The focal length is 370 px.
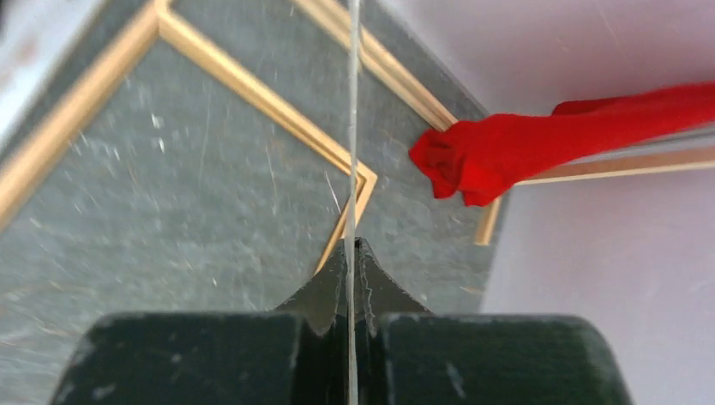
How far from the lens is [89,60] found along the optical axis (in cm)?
35.9

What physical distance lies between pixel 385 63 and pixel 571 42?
0.935 ft

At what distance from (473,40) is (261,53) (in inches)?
14.14

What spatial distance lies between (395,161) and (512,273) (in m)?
0.33

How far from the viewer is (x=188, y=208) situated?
0.40 metres

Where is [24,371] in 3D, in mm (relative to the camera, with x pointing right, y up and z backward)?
(-289, -146, -317)

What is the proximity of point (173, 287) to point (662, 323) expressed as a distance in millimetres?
625

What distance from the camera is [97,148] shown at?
1.175ft

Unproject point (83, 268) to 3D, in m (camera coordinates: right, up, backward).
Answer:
(-0.259, -0.063, -0.346)

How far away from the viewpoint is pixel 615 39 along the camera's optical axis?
0.53m

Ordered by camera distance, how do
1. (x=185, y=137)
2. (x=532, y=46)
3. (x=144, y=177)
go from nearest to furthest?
(x=144, y=177)
(x=185, y=137)
(x=532, y=46)

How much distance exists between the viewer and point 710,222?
515 mm

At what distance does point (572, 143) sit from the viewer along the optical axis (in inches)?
12.30

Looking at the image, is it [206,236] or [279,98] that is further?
[279,98]

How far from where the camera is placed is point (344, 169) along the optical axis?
52.5 cm

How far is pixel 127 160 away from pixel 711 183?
0.76 meters

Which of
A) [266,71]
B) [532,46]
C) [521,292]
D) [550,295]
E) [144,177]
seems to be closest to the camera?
[144,177]

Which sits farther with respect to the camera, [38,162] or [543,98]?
[543,98]

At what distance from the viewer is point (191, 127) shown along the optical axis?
41.0 cm

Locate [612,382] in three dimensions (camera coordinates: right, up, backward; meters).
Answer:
(0.021, -0.015, -0.030)

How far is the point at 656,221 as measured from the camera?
56.4 cm

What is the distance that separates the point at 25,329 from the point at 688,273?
76.8cm
